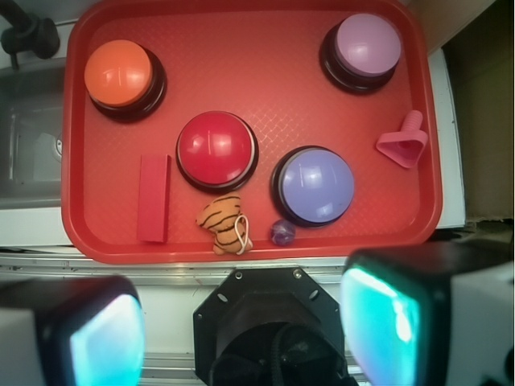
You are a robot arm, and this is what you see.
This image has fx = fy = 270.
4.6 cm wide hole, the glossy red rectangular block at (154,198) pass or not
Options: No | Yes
Yes

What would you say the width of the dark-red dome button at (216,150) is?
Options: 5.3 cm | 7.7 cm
7.7 cm

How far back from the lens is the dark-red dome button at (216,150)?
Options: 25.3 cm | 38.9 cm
25.3 cm

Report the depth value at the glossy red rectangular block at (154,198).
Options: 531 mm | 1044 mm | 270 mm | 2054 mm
270 mm

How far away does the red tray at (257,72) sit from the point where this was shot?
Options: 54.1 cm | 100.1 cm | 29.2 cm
29.2 cm

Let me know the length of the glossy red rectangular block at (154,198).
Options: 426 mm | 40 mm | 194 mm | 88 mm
88 mm

